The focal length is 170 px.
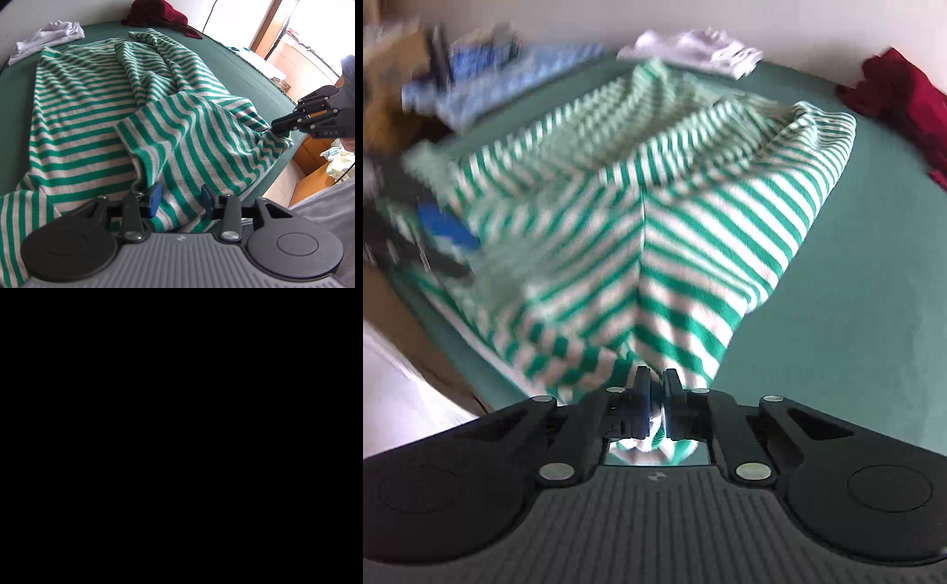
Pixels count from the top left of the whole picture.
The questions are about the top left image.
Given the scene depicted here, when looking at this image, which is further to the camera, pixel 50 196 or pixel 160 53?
pixel 160 53

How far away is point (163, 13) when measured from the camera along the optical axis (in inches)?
18.35

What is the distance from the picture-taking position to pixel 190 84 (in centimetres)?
26.9

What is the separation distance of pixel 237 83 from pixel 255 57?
3.242 ft

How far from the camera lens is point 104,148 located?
0.612ft

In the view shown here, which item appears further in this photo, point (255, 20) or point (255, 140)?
point (255, 20)

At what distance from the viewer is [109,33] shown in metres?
0.397

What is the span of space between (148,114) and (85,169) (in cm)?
9.8

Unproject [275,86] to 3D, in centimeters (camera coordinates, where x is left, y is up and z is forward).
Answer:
(-29.7, 20.7, 44.7)

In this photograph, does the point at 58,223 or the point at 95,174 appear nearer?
the point at 58,223

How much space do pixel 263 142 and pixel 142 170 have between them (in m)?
0.172

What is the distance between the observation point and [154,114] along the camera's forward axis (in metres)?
0.191

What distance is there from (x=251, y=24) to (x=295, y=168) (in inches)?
59.10

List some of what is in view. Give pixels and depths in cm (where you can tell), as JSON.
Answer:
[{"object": "dark red garment", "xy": [157, 16], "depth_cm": 47.7}, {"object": "folded white cloth", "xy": [46, 36]}, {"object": "green-and-white striped garment", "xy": [93, 106], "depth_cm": 21.6}, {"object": "green table", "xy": [15, 106]}]

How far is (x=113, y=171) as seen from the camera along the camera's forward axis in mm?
174

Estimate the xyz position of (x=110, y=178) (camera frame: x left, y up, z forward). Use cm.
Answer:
(8.0, -3.1, 16.8)

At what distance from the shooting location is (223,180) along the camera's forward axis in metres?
0.180

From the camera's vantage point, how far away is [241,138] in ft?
0.728
